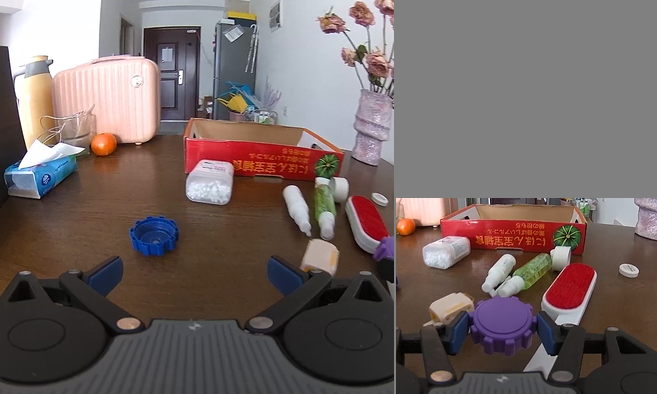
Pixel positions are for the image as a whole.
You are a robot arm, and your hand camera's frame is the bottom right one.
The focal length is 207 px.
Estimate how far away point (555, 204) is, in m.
2.933
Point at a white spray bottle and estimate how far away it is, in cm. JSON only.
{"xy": [500, 272], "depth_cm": 31.4}
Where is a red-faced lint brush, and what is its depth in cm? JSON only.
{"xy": [569, 292], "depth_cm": 24.8}
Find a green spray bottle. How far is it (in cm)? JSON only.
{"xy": [531, 271], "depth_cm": 30.4}
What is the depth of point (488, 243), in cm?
45.2
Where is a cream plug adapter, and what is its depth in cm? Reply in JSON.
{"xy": [451, 308], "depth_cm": 20.8}
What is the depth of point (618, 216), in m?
1.340
